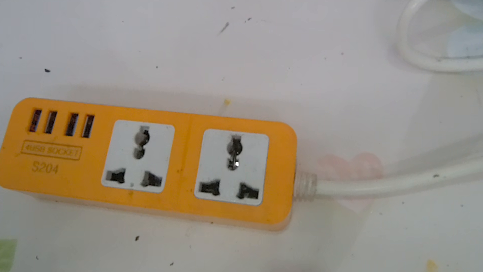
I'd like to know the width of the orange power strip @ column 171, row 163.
Approximately 49 millimeters.
